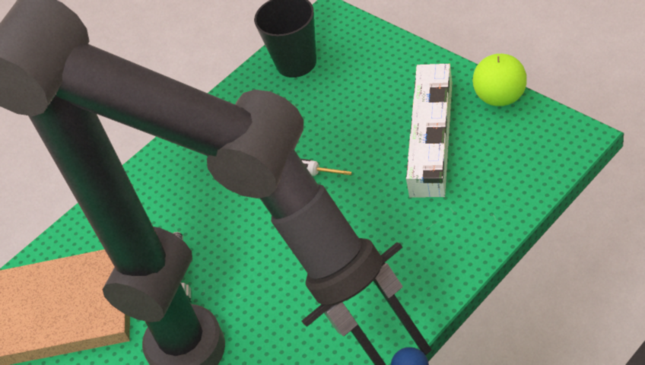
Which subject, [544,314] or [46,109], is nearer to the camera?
[46,109]

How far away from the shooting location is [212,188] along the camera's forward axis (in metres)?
1.425

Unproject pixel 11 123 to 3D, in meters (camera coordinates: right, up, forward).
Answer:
(-0.789, 0.149, 2.712)

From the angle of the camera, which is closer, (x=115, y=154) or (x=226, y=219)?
(x=115, y=154)

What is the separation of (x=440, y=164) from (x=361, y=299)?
20.0 centimetres

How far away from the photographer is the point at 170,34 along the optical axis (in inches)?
111.39

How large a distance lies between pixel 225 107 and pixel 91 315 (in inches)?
17.08

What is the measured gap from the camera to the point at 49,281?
1341 mm

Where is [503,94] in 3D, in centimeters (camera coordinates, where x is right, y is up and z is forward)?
(23.5, 11.4, 138.9)

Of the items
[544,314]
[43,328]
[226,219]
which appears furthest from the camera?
[544,314]

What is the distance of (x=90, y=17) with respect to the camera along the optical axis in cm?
293.6

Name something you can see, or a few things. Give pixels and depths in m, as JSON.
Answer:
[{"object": "cup", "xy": [293, 46], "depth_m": 1.478}]

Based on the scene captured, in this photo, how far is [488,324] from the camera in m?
2.094

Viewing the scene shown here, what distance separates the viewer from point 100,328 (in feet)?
4.200

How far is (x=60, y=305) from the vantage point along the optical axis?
131.4 centimetres

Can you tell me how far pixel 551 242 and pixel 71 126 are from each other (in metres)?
1.440

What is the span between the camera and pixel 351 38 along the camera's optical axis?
1568 mm

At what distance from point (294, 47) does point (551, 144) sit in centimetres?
37.5
